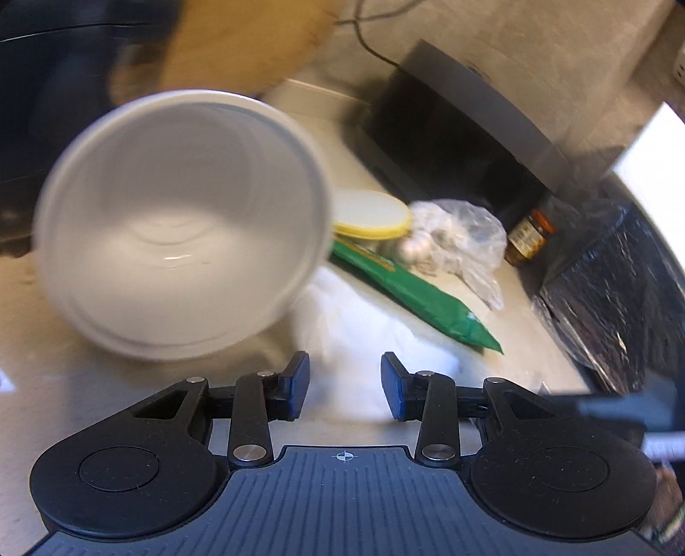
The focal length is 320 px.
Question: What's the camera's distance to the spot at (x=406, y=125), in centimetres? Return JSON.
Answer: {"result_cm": 41.9}

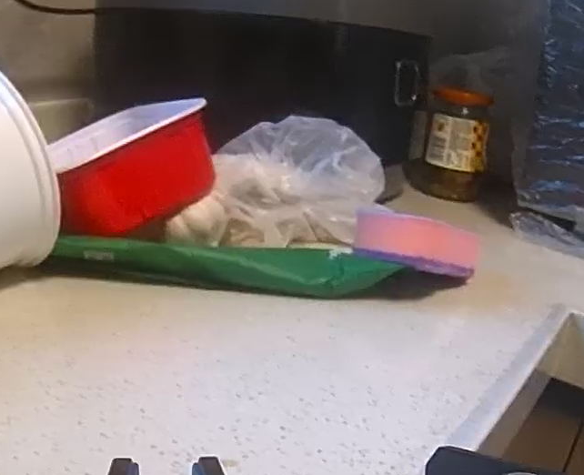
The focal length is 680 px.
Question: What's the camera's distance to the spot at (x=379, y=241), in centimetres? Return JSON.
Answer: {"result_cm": 43.4}

